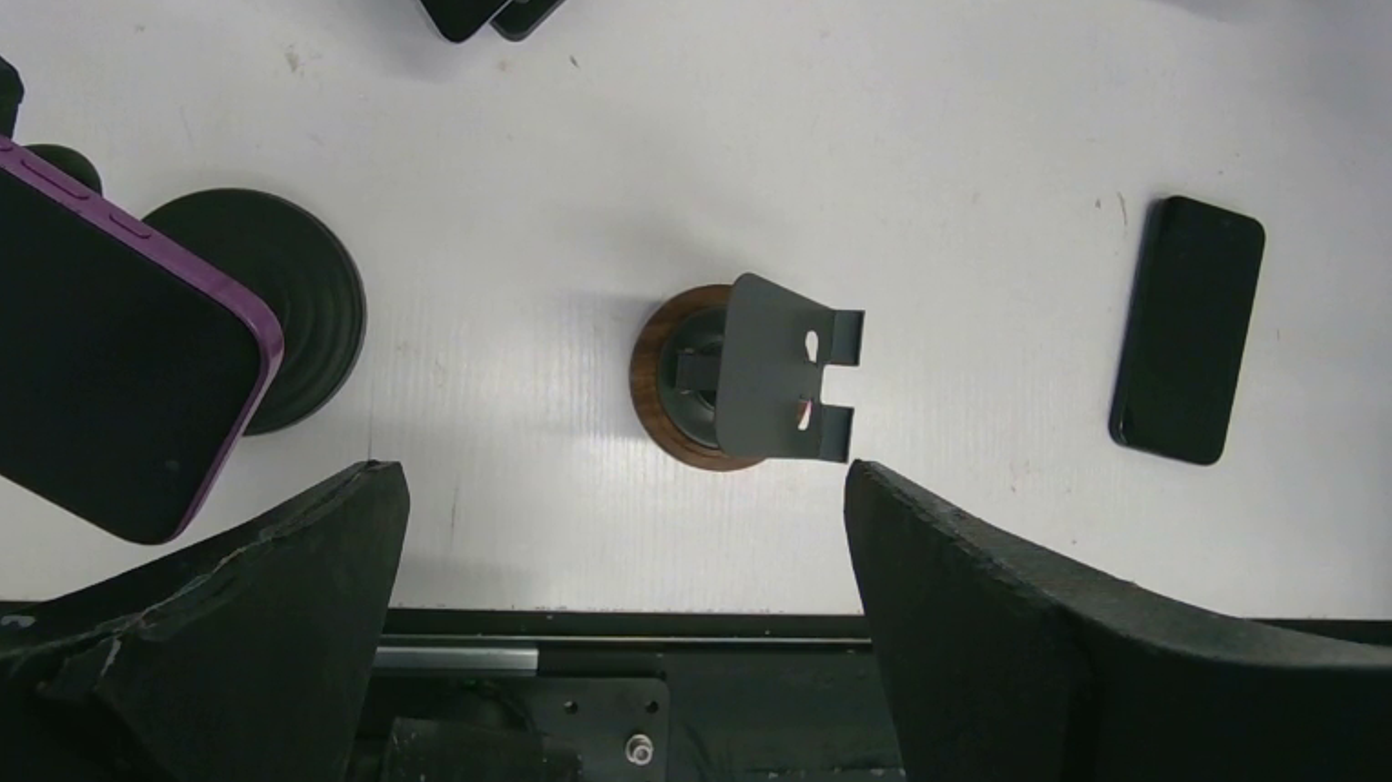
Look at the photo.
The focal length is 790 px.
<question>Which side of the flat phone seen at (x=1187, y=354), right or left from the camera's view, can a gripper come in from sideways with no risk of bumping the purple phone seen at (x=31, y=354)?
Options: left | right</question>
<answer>right</answer>
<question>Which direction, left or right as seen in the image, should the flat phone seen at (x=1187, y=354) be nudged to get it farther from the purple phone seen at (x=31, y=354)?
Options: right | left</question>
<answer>right</answer>
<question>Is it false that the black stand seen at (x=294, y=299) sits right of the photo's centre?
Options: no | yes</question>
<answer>yes</answer>
